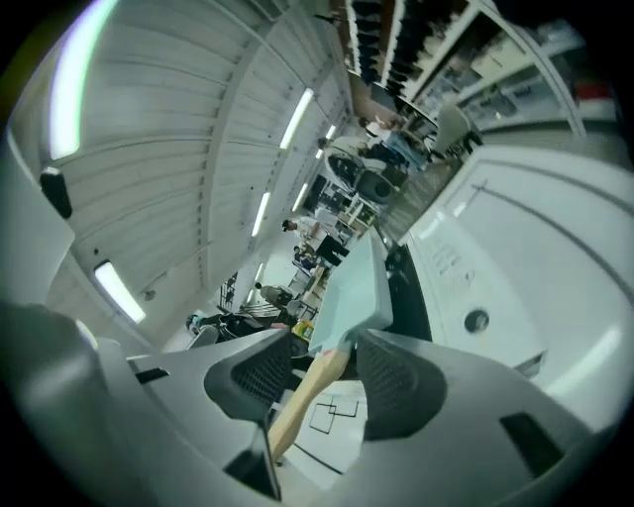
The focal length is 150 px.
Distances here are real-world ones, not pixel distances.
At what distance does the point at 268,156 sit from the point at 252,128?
40.60 inches

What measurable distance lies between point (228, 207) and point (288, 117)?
2401mm

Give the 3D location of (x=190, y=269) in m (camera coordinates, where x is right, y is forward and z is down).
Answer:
(-2.707, 2.581, 0.325)

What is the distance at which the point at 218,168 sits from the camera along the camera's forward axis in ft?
5.671

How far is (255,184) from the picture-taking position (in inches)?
127.78

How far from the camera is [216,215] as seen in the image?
8.501 ft

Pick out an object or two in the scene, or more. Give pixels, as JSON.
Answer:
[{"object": "handle", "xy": [303, 396]}]

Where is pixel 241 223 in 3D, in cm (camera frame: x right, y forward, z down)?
(-207.2, 368.4, -83.4)

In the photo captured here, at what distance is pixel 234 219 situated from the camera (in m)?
3.287

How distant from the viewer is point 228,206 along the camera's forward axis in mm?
2804

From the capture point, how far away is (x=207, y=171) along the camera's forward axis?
1.720m

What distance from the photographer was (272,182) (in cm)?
374.8

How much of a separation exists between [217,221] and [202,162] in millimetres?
1357

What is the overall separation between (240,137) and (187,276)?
9.585 feet

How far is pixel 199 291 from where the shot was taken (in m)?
3.245

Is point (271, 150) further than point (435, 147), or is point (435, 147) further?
point (271, 150)
